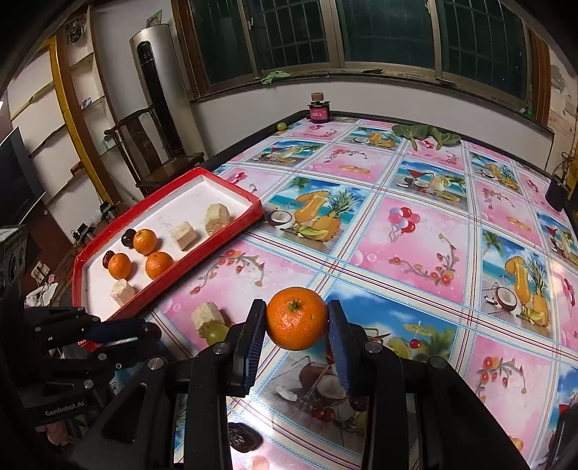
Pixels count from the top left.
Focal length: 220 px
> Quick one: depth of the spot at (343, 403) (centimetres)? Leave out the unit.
13.0
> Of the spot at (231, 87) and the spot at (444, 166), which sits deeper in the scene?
spot at (231, 87)
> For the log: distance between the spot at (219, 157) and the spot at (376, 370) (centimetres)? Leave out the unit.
53.6
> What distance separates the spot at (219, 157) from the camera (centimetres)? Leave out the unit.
48.3
